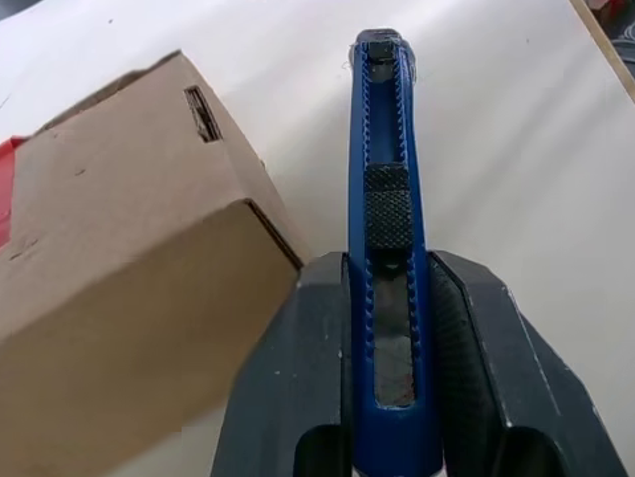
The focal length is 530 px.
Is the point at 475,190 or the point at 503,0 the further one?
the point at 503,0

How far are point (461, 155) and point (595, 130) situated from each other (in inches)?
1.84

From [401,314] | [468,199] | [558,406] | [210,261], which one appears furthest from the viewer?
[468,199]

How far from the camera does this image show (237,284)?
0.397 feet

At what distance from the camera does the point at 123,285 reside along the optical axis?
116 millimetres

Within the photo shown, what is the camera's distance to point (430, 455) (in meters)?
0.071

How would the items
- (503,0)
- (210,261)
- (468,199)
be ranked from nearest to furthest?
(210,261) < (468,199) < (503,0)

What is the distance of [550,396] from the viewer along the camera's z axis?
5.9 cm

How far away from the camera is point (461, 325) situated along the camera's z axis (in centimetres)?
7.0

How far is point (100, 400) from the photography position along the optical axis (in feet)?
0.439

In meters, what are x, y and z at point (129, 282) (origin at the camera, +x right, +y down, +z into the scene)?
(-0.041, 0.010, 0.116)

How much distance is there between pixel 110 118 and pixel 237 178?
0.266ft

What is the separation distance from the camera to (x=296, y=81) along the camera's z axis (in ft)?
0.966

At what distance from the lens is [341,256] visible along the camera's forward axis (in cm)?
9.1

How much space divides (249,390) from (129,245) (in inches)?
2.63

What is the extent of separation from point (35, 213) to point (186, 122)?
0.163 feet

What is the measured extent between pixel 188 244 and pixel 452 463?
70 mm

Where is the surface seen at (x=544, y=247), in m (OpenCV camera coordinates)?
(0.067, 0.003, 0.150)

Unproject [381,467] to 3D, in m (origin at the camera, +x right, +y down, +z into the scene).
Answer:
(0.009, 0.031, 0.071)

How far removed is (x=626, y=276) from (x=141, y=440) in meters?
0.140

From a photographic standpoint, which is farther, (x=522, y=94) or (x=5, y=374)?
(x=522, y=94)

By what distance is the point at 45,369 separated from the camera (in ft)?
0.404

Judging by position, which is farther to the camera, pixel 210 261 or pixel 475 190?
pixel 475 190
